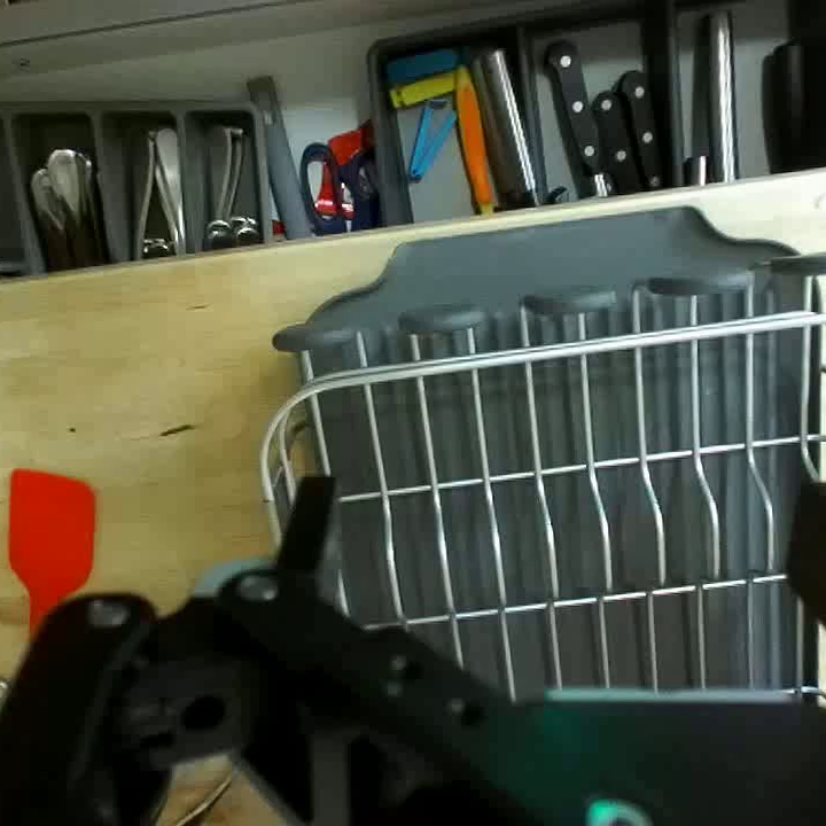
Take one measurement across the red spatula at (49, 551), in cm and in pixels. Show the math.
Real size ~ 5.6 cm
Endpoints: (8, 551), (92, 553)
Size in pixels = sqrt((92 - 8)**2 + (553 - 551)**2) = 84 px
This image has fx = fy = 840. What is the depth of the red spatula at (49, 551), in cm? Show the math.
Depth = focal length * real size / size in pixels = 840 * 5.6 / 84 = 56.0 cm
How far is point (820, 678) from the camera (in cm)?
55.1
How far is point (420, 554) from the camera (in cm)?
51.7
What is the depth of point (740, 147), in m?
0.641
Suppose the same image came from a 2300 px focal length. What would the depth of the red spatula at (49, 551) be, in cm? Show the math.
Depth = focal length * real size / size in pixels = 2300 * 5.6 / 84 = 153.3 cm
